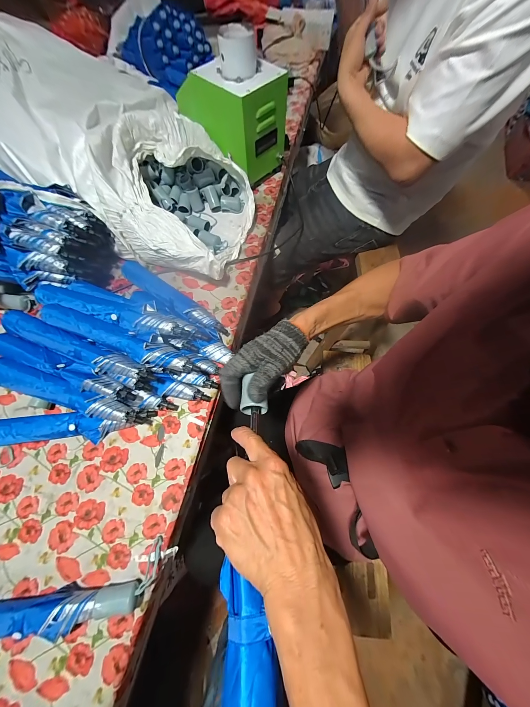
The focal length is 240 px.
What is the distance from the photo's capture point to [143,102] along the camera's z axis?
0.72 metres

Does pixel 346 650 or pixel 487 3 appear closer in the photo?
pixel 346 650

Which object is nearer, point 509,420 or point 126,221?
point 509,420

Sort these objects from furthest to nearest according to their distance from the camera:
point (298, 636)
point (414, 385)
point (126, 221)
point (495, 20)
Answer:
1. point (126, 221)
2. point (495, 20)
3. point (414, 385)
4. point (298, 636)

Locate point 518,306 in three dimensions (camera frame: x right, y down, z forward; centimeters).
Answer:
(20.3, -3.8, 19.5)

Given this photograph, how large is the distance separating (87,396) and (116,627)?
0.39 m

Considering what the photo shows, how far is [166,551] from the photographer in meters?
0.45

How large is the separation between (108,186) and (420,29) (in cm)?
72.8

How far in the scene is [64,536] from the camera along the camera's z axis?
45.2 cm

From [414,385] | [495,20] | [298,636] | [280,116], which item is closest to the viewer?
[298,636]

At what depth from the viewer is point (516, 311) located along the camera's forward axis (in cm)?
19.5

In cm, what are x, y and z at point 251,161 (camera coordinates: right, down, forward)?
(-4.1, -56.3, 71.6)

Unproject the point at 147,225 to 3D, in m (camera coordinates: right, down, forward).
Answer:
(-0.291, -0.317, 0.604)

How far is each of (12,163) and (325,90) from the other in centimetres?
160.3

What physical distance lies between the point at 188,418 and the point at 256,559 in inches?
14.66

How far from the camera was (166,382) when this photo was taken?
1.731 ft

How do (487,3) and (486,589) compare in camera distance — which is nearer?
(486,589)

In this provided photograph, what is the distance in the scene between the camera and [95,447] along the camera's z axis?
51.1 centimetres

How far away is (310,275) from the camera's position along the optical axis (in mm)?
1541

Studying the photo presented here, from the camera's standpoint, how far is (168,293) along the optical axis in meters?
0.61

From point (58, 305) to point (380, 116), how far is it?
0.82 meters

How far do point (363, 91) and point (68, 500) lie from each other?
1.09m

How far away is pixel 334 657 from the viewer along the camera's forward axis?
163 mm
